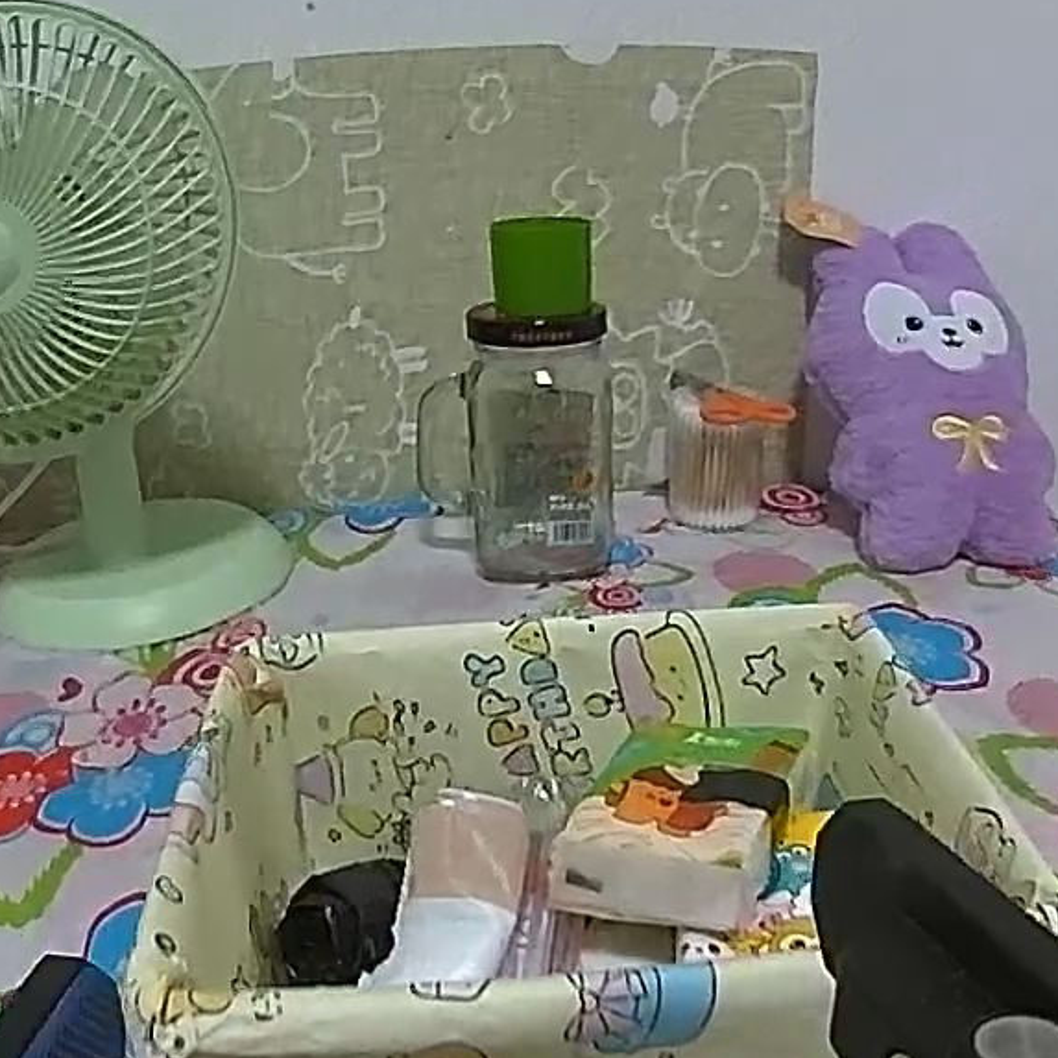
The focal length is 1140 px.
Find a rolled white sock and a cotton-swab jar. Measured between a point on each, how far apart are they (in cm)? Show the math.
Rolled white sock: pixel (451, 940), depth ≈ 26.7 cm
Cotton-swab jar: pixel (719, 460), depth ≈ 63.9 cm
Difference across the image ≈ 22.1 cm
Depth difference = 63.9 - 26.7 = 37.2 cm
Distance = √(difference across the image² + depth difference²) = √(22.1² + 37.2²) = 43.3 cm
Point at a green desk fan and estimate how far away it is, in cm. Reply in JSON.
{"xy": [17, 294], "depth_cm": 42.5}
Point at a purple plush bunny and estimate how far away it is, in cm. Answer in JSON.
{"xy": [931, 396], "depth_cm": 58.7}
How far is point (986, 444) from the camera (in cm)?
58.3
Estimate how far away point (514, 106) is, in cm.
61.6
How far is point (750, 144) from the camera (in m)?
0.635
